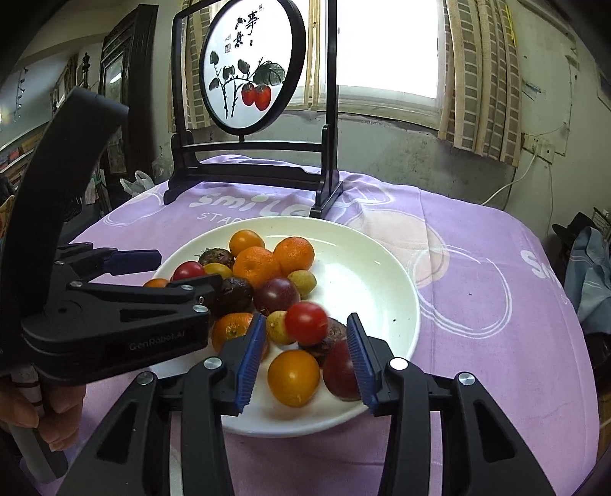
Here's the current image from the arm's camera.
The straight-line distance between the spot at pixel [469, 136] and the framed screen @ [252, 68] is 25.4 in.
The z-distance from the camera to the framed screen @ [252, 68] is 11.1 in.
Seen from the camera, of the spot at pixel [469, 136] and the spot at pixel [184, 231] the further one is the spot at pixel [469, 136].
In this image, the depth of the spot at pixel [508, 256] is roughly 10.4 in.
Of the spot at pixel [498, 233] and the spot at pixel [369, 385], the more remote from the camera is the spot at pixel [498, 233].
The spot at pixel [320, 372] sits 5.9 in from the camera.
